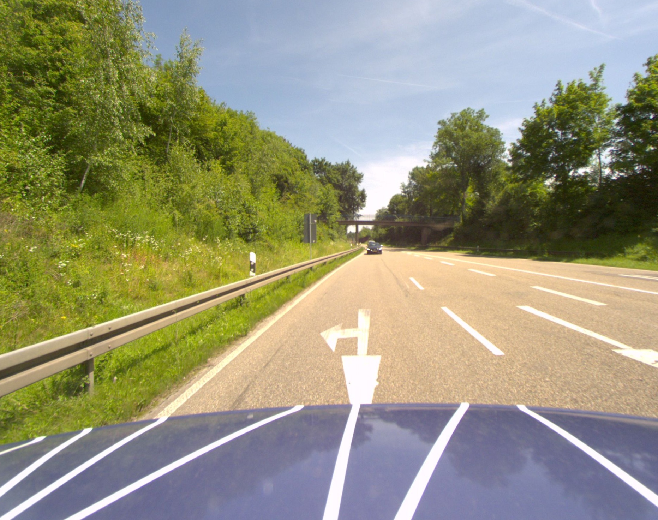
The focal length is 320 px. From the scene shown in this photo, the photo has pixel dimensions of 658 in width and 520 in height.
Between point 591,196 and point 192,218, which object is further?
point 591,196

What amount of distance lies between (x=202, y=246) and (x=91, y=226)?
6.22m

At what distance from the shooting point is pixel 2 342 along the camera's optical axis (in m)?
5.50

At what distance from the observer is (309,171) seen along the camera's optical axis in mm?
59647

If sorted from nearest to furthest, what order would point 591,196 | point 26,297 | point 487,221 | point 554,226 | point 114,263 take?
point 26,297 → point 114,263 → point 591,196 → point 554,226 → point 487,221

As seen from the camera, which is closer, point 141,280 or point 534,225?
point 141,280

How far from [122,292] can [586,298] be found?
11.6 meters

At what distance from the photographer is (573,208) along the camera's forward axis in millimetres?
25075

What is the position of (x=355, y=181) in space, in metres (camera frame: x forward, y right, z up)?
(73.03, 6.47, 18.21)

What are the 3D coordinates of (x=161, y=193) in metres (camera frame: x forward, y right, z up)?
(15.38, -7.59, 3.07)

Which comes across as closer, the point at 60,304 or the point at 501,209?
the point at 60,304

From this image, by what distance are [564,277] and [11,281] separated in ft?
53.8

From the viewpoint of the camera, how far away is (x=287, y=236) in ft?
94.2

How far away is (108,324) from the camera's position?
6760 mm

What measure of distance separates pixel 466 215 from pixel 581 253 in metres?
28.3

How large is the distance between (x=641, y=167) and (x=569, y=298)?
21.6 m

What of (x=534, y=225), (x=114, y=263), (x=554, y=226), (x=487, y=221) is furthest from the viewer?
(x=487, y=221)

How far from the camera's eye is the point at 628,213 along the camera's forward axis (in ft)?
67.9

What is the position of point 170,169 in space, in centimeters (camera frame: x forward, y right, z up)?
(1625, -763, 448)

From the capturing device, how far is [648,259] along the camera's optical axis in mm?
17309

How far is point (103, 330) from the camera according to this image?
21.6ft

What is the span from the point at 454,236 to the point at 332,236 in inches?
853

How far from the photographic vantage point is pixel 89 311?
6874 millimetres
